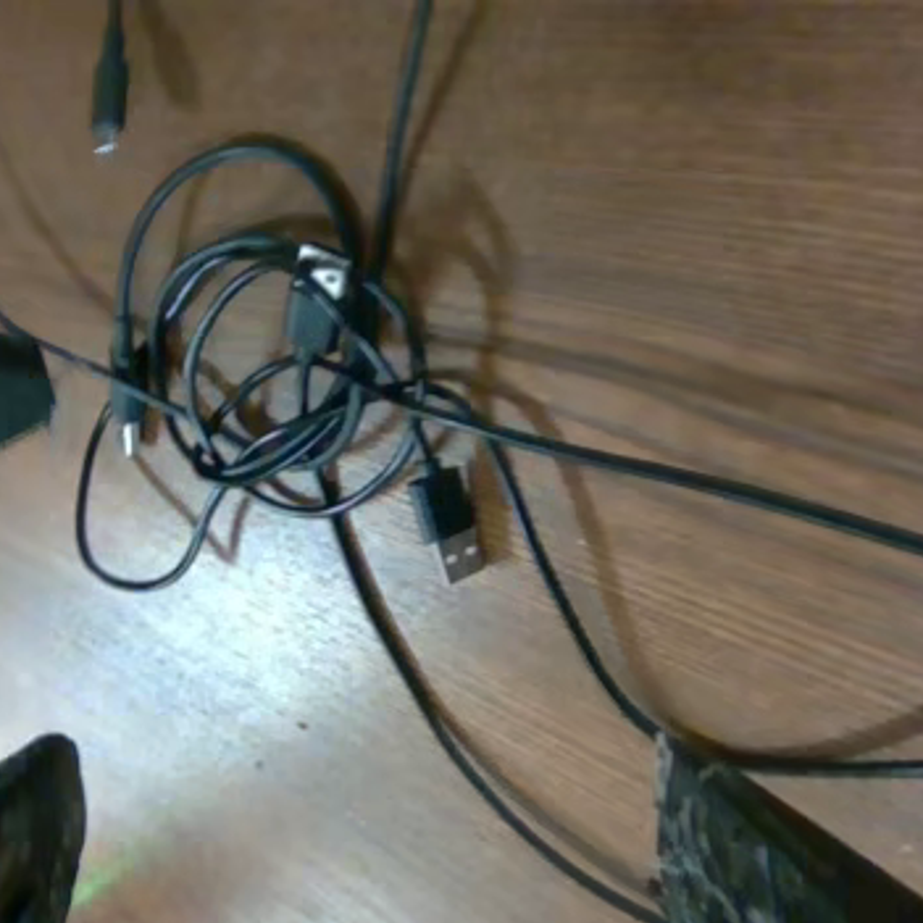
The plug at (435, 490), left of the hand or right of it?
Right.
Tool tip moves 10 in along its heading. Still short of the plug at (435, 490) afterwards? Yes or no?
No.
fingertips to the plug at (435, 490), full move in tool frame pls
Right by 0.5 in, then down by 1.0 in, then forward by 5.1 in.
